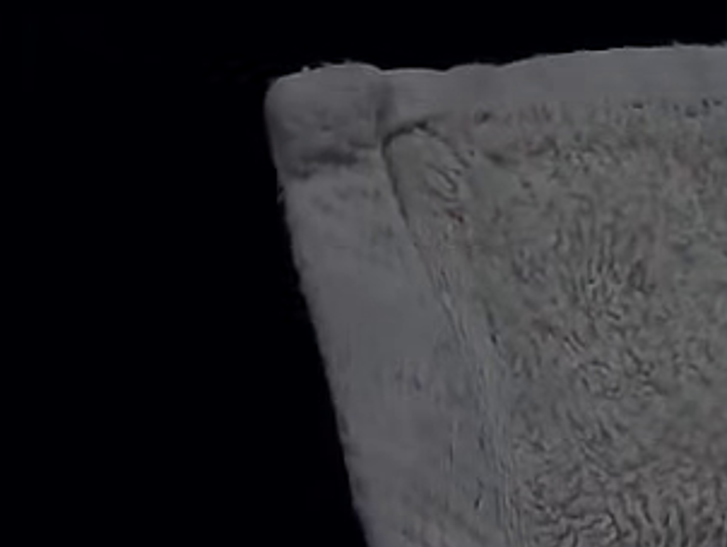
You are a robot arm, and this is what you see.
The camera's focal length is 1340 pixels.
Can the camera see the towel right now?
Answer:
yes
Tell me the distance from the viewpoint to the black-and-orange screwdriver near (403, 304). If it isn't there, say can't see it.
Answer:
can't see it
